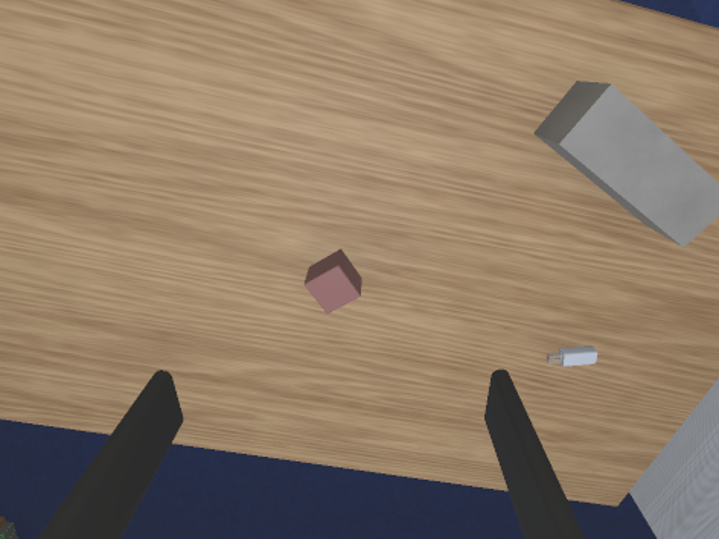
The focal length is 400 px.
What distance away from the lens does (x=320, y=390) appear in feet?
1.577

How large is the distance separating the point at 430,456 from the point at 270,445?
0.209 meters

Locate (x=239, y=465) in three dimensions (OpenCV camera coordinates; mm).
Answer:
(-428, 702, 1460)

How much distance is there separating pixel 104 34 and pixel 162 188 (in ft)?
0.400

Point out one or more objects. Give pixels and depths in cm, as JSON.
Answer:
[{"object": "block", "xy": [634, 162], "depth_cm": 29.9}, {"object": "cube", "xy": [334, 282], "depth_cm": 37.0}, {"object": "plug", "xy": [573, 355], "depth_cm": 43.1}]

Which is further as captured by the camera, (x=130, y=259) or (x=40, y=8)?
(x=130, y=259)

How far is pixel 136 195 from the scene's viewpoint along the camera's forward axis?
0.378 meters

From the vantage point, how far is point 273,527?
64.02 inches

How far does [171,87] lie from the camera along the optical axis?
33.6 centimetres

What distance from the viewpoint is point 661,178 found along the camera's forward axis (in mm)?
304

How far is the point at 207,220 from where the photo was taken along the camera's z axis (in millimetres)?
387

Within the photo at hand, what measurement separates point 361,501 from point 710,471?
1299 millimetres

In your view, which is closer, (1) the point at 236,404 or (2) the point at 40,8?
(2) the point at 40,8

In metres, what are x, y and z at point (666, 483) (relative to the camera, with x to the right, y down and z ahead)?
(0.430, 0.300, 0.551)

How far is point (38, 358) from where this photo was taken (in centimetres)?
46.8

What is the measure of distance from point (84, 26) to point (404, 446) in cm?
53.5

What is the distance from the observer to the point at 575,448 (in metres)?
0.516
